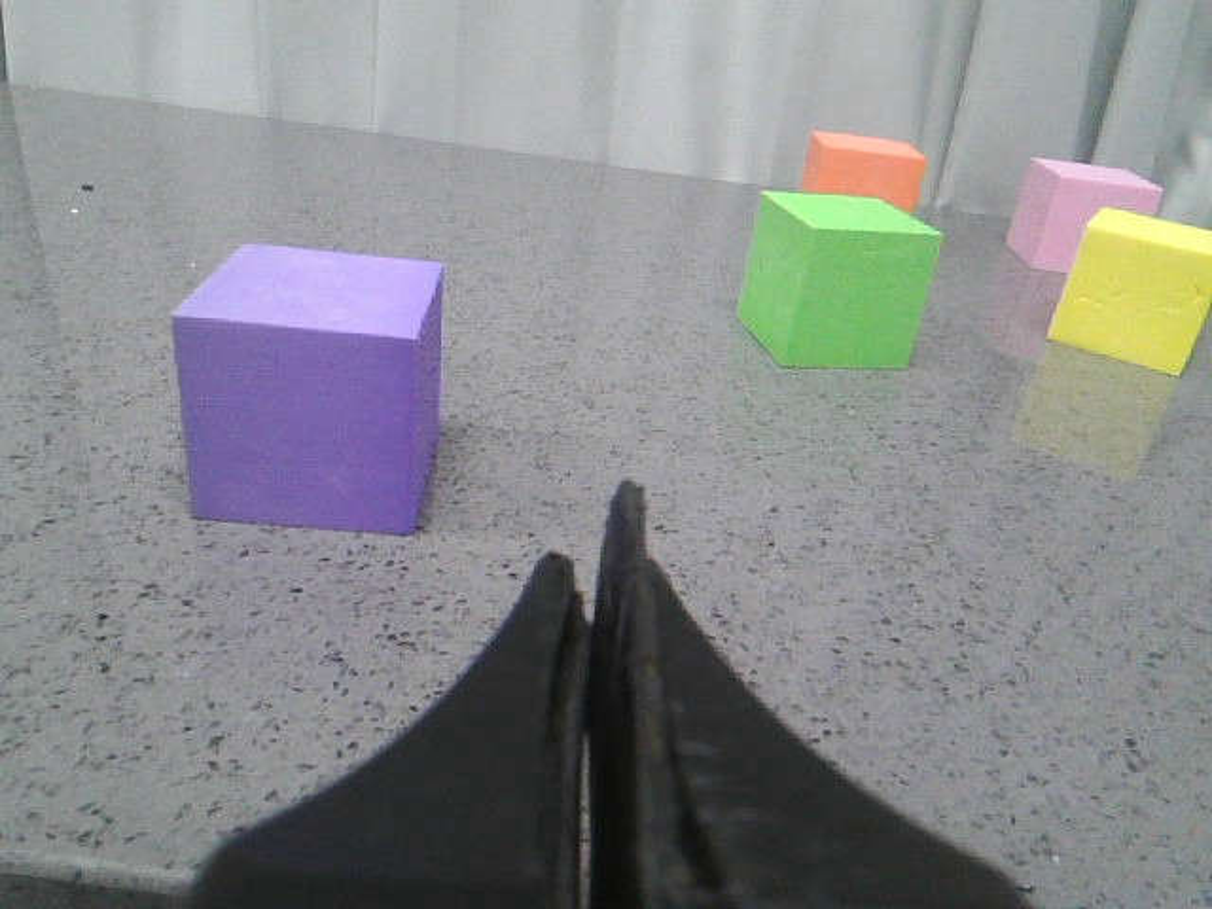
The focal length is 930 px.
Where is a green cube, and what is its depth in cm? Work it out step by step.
Pixel: (839, 275)
Endpoints: (748, 265), (925, 301)
Apparent size = √((925 − 748)² + (301 − 265)²) = 181 px
Physical size ≈ 7.9 cm
Distance = focal length × physical size ÷ apparent size = 930 × 7.9 ÷ 181 = 40.6 cm
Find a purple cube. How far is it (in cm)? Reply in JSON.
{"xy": [309, 349], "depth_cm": 23.2}
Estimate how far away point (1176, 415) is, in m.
0.405
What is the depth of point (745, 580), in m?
0.257
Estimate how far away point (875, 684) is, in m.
0.226
